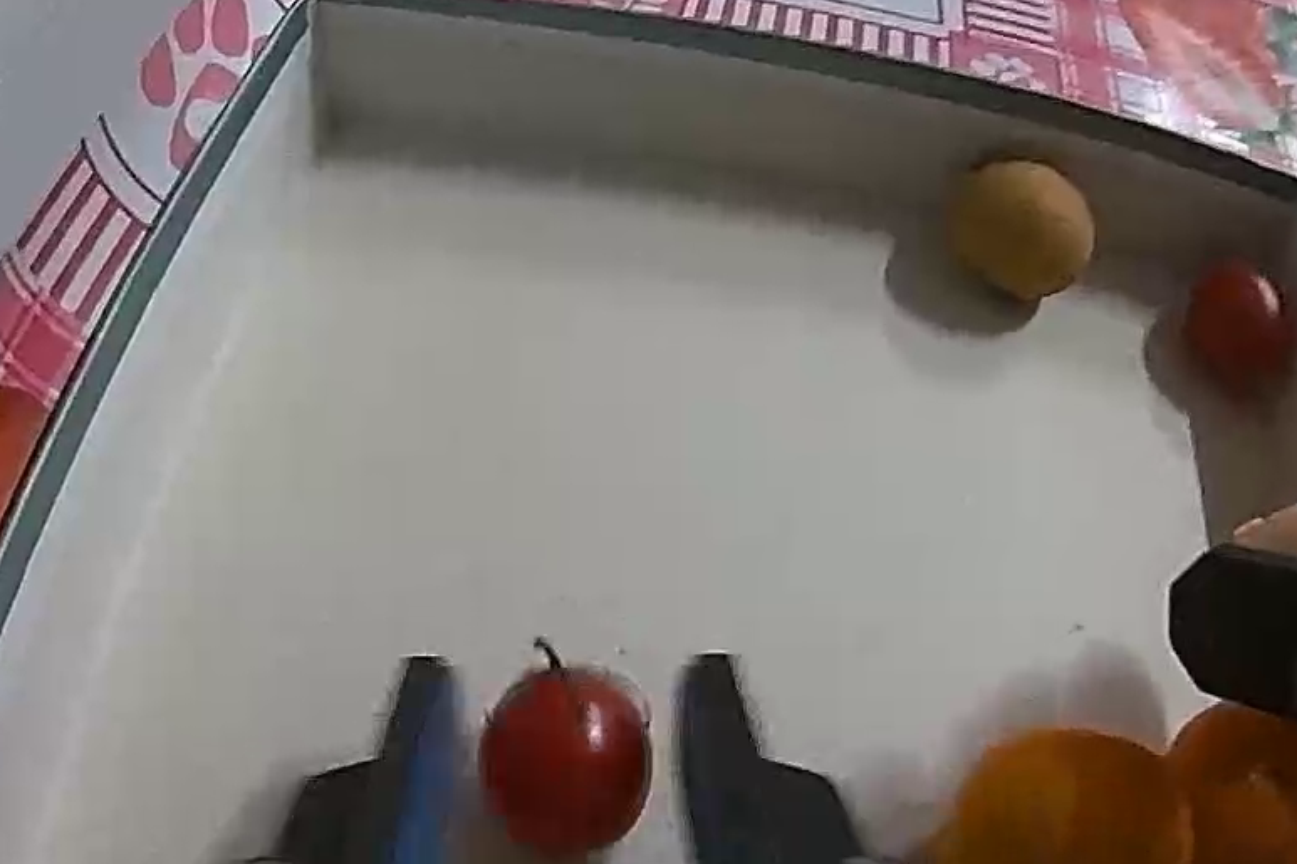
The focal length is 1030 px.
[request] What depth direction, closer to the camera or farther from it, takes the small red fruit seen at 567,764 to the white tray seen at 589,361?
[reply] farther
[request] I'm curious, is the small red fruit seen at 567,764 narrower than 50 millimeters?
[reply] Yes
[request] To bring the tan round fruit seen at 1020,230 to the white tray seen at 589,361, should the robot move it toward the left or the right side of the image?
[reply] left
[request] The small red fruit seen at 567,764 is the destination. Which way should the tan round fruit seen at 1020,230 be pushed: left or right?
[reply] left
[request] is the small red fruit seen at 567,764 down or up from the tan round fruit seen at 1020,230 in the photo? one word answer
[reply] down
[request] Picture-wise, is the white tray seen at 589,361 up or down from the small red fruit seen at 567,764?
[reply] up
